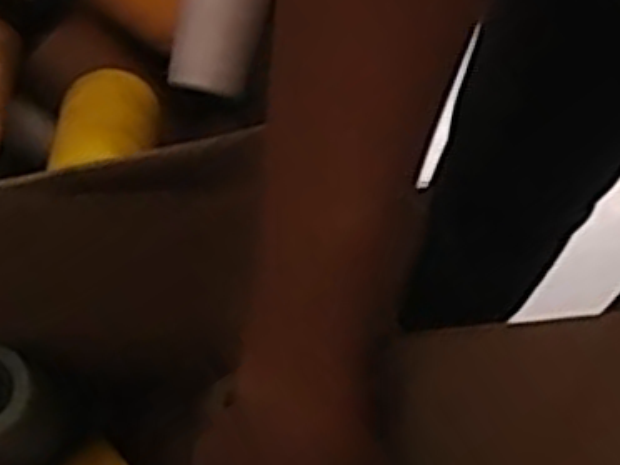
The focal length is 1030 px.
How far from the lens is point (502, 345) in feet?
1.526

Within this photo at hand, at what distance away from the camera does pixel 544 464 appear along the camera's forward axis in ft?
1.458

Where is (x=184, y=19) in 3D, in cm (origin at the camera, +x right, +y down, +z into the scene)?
(-7.5, -12.6, 59.7)

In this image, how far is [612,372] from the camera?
0.446 m

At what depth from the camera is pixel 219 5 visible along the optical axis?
0.587 meters

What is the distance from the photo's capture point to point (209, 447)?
1.367ft

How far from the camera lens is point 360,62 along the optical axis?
0.343 m

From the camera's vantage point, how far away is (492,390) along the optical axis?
1.504 ft

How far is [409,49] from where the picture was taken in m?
0.342

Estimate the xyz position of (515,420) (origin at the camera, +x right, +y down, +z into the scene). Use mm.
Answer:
(87, 80, 451)

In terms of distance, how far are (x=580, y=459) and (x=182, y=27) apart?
1.069 ft

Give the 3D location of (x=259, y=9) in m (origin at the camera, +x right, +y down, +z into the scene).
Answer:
(-0.030, -0.130, 0.590)

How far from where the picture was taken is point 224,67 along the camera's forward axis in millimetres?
590
